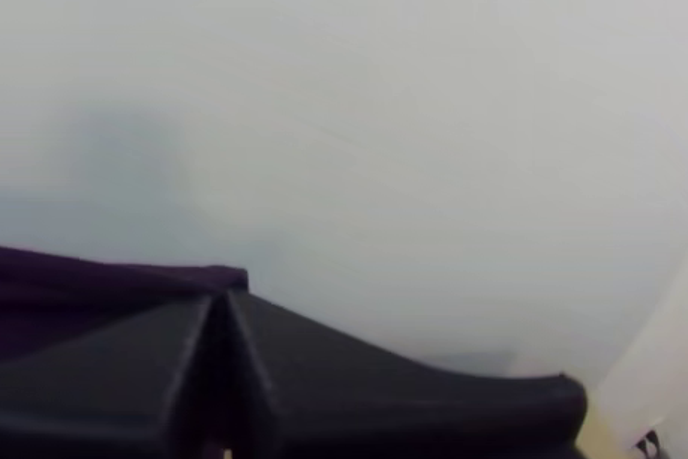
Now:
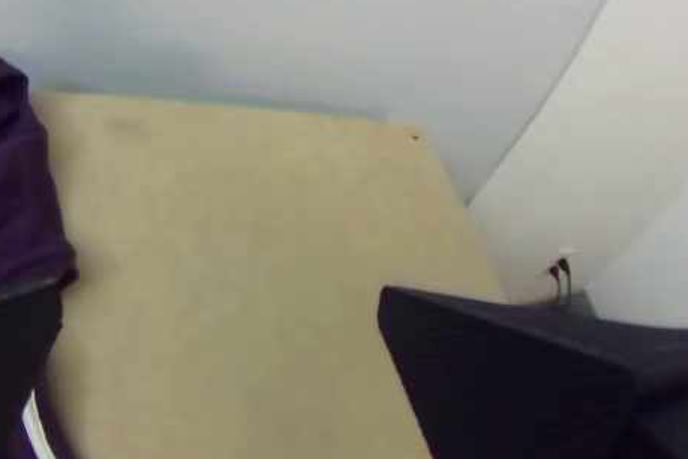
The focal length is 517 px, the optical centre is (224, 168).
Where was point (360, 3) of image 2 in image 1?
[493, 238]
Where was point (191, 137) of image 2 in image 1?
hidden
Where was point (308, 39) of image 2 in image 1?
[428, 290]
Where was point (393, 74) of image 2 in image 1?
[515, 311]
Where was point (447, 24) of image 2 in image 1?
[578, 243]
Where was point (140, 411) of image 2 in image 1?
out of view
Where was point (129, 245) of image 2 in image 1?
out of view
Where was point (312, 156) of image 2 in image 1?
hidden
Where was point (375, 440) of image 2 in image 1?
out of view
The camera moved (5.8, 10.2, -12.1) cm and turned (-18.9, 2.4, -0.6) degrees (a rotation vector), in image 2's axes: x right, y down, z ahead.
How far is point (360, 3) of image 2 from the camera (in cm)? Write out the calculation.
In image 1: (493, 238)
Lens distortion: too large to triangulate
Depth ~ 49.0 cm
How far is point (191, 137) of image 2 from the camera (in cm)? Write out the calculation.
In image 1: hidden, so can't triangulate
Depth ~ 43.5 cm
